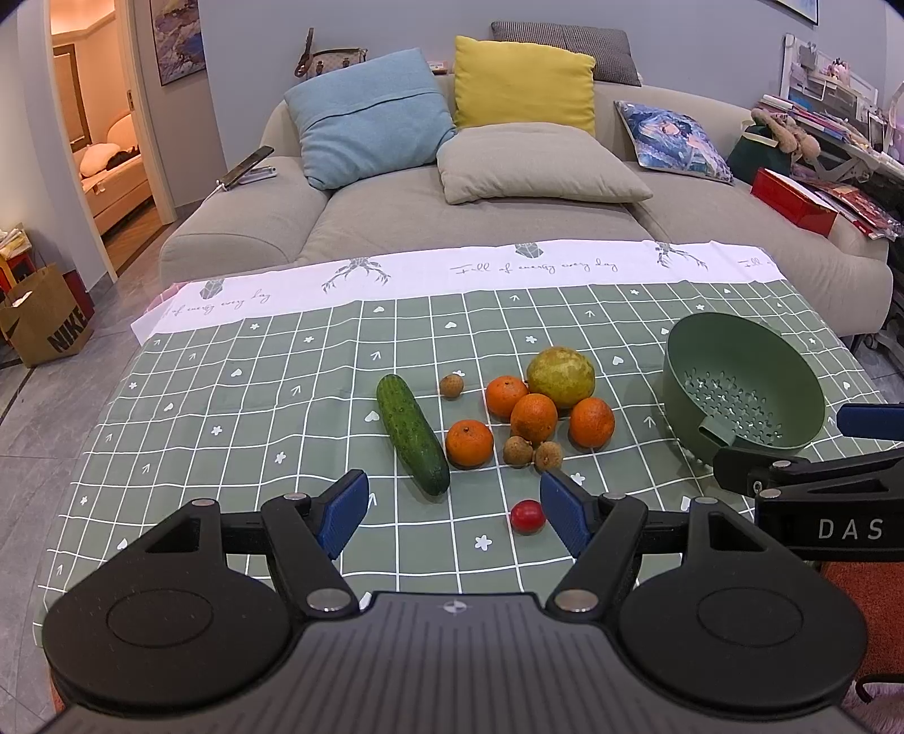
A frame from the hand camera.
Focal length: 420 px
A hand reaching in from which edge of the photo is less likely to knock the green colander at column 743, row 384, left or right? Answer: Left
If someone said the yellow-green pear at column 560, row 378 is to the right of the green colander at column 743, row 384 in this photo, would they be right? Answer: No
